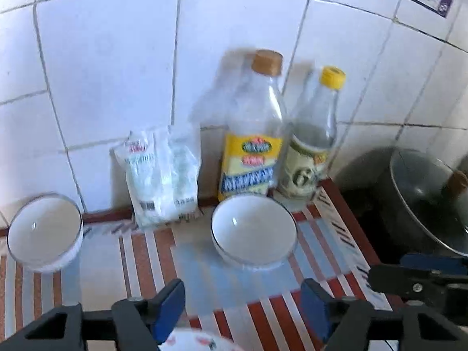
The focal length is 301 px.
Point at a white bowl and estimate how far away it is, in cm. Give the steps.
Pixel: (253, 230)
Edges: (210, 224), (297, 238)
Apparent size = √((297 − 210)² + (238 − 224)²) = 88 px
Real size ≈ 11.9 cm
Depth = focal length × real size ÷ apparent size = 301 × 11.9 ÷ 88 = 40.7 cm
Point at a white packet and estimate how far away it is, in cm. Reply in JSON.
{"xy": [162, 175], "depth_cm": 39.9}
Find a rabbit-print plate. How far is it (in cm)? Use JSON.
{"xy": [204, 349], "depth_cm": 31.1}
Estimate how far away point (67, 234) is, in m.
0.375
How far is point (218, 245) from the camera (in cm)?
38.0
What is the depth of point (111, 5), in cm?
22.9
